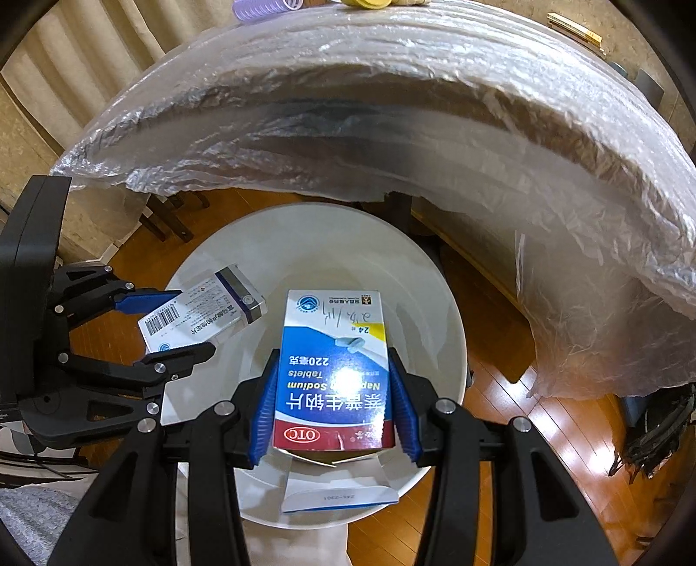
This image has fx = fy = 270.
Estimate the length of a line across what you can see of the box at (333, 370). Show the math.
Real span: about 4.1 cm
Edges: (279, 370), (388, 370)
Apparent span = 388 - 279 = 109 px
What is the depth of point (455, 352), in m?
0.16
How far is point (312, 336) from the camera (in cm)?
10.5
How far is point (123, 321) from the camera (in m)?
1.05
